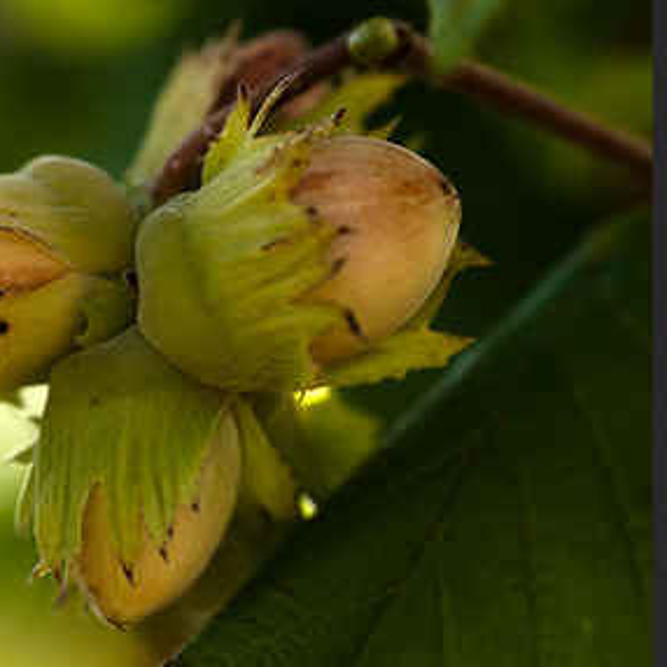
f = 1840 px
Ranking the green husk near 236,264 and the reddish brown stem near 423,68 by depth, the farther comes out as the reddish brown stem.
